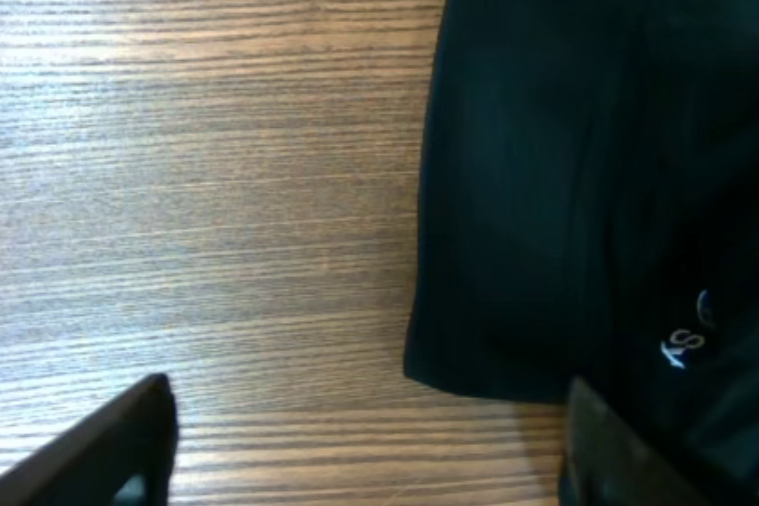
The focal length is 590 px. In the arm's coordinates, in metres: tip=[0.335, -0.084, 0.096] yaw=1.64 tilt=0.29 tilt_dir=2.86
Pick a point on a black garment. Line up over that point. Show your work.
Black garment: at (691, 140)
Where the gripper would land: (342, 236)
Gap right in the picture ≈ 0.123 m
Gap up in the picture ≈ 0.034 m
Picture right, in the arm's axes = (cos(yaw), sin(yaw)) = (cos(1.64), sin(1.64)) = (-0.069, 0.998)
Picture up, in the arm's axes = (-sin(yaw), cos(yaw)) = (-0.998, -0.069)
Move = gap right × picture right + gap up × picture up = 0.123 × (-0.069, 0.998) + 0.034 × (-0.998, -0.069) = (-0.042, 0.120) m
New position = tip + move = (0.335, -0.084) + (-0.042, 0.120) = (0.293, 0.036) m
Distance to move = √((-0.042)² + 0.120²) = 0.127 m
Lined up already (within 0.02 m)? 0.127 ≥ 0.02, so no
